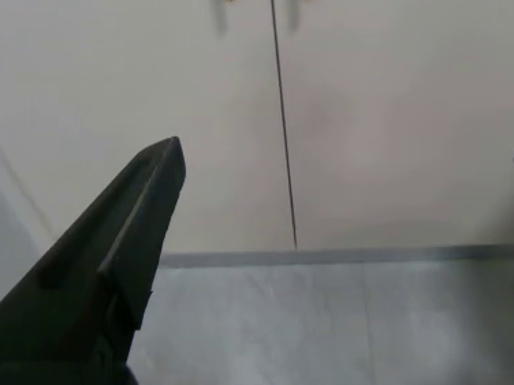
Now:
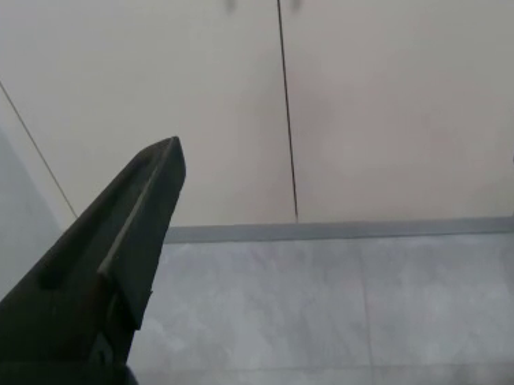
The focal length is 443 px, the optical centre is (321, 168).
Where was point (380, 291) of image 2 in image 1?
[385, 321]
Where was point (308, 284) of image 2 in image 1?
[308, 313]
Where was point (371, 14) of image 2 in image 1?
[377, 34]
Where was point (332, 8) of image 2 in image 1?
[334, 28]
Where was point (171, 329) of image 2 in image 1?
[162, 364]
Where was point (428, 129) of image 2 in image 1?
[438, 154]
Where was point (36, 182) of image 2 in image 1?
[14, 210]
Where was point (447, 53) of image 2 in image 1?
[461, 76]
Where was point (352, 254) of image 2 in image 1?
[354, 280]
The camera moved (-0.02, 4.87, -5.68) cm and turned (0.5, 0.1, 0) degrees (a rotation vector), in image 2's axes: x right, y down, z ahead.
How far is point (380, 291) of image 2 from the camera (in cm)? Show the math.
Match in image 1: (385, 321)
Lens distortion: small
With the camera's turn undone = (385, 321) rotated by (-0.5, -0.1, 0) degrees = (384, 325)
Shift in y = 325 - 291 = 34 px
Pixels from centre = 325 - 168 = 157 px
Depth = (focal length * move down - pixels from centre * move ahead) / shift = (443 * 4.87 - 157 * (-5.68)) / 34 = (2157.41 - (-891.76)) / 34 = 3049.17 / 34 = 89.7 cm
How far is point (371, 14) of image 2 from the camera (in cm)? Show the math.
Match in image 1: (377, 34)
Lens distortion: small
With the camera's turn undone = (377, 34) rotated by (-0.5, -0.1, 0) degrees = (376, 38)
Shift in y = 38 - 14 = 24 px
Pixels from centre = 38 - 168 = -130 px
Depth = (focal length * move down - pixels from centre * move ahead) / shift = (443 * 4.87 - (-130) * (-5.68)) / 24 = (2157.41 - 738.4) / 24 = 1419.01 / 24 = 59.1 cm
